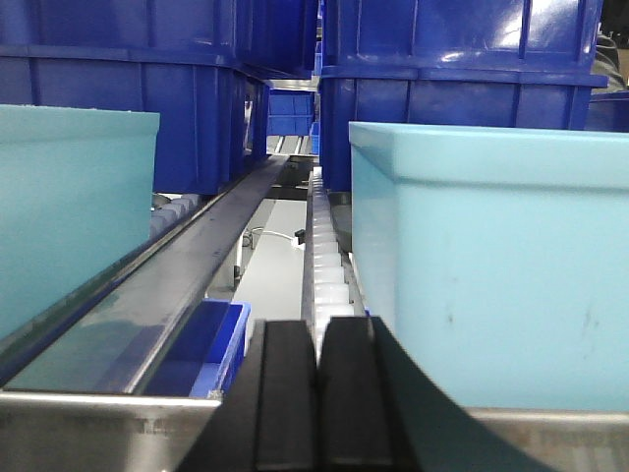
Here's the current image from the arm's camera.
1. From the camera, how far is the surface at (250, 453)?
Close to 7.1 cm.
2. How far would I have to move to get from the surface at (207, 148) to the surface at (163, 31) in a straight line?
approx 14.7 cm
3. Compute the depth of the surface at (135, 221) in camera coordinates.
It's roughly 39.7 cm from the lens.
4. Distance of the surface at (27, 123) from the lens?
I'd say 24.5 cm.
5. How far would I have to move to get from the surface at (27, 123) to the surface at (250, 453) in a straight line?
Roughly 23.5 cm.
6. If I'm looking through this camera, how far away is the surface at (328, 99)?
Its depth is about 63.6 cm.
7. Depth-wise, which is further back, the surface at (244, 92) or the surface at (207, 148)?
The surface at (244, 92), I'd say.
